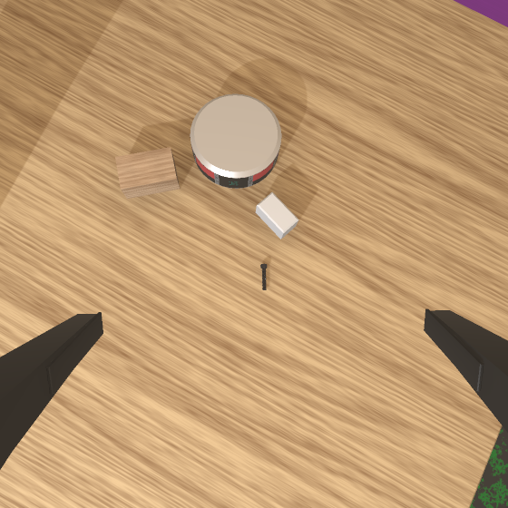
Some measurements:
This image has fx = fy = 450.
Find: distance between gripper tips and the can at (x=235, y=141).
Options: 3.3 inches | 11.7 inches | 1.8 inches | 6.2 inches
=> 11.7 inches
Find: distance between gripper tips and the block at (x=277, y=215).
Options: 3.2 inches | 5.9 inches | 19.6 inches | 10.8 inches
=> 10.8 inches
Find: distance between gripper tips and the block at (x=147, y=172).
Options: 23.3 inches | 90.1 inches | 11.9 inches | 45.9 inches
=> 11.9 inches
Find: distance between gripper tips and the bolt at (x=264, y=276).
Options: 10.8 inches | 16.5 inches
=> 10.8 inches
Find: distance between gripper tips and the spot at (x=416, y=260).
Options: 12.9 inches | 25.6 inches
=> 12.9 inches
Find: distance between gripper tips and the spot at (x=363, y=188).
Options: 6.7 inches | 3.4 inches | 1.8 inches | 13.1 inches
=> 13.1 inches
how much left or right till im lined up with the spot at (x=180, y=247)
Options: 3.0 inches right | 3.0 inches left
=> 3.0 inches left
In the direction the fingers point, how far is the spot at (x=180, y=247) ahead of the jaws?
Options: 11.0 inches | 74.3 inches | 39.3 inches | 20.8 inches
=> 11.0 inches
